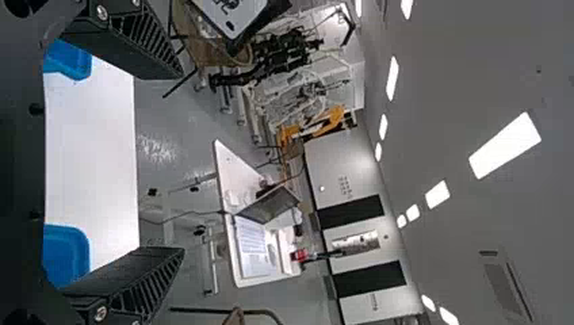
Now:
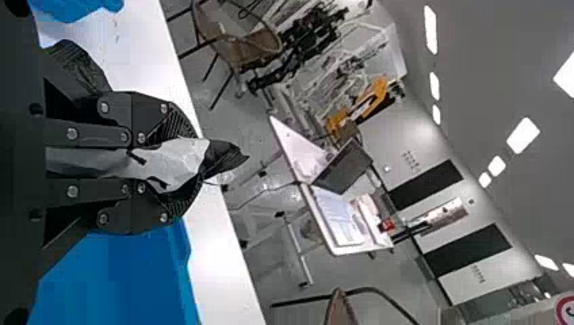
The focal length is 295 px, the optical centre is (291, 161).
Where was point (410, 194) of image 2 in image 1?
[336, 217]
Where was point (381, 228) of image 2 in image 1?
[293, 257]
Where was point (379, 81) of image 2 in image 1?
[336, 109]
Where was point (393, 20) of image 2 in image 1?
[363, 58]
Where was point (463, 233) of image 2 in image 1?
[372, 263]
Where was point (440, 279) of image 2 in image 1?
[341, 300]
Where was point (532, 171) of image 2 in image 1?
[437, 226]
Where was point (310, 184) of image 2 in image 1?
[235, 215]
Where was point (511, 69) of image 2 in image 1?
[443, 137]
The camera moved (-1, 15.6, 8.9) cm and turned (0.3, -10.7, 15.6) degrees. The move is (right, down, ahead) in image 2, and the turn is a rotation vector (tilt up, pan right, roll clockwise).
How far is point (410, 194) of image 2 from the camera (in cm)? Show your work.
Match in image 1: (336, 217)
Lens distortion: small
With the camera's turn undone = (336, 217) rotated by (-0.3, 10.7, -15.6) degrees = (409, 199)
Disparity in y = 199 − 194 = 5 px, too small to triangulate
Estimated depth ≈ 849.3 cm
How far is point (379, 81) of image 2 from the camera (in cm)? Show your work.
Match in image 1: (336, 109)
Lens distortion: small
With the camera's turn undone = (336, 109) rotated by (-0.3, 10.7, -15.6) degrees = (377, 90)
Disparity in y = 90 − 81 = 9 px, too small to triangulate
Estimated depth ≈ 594.4 cm
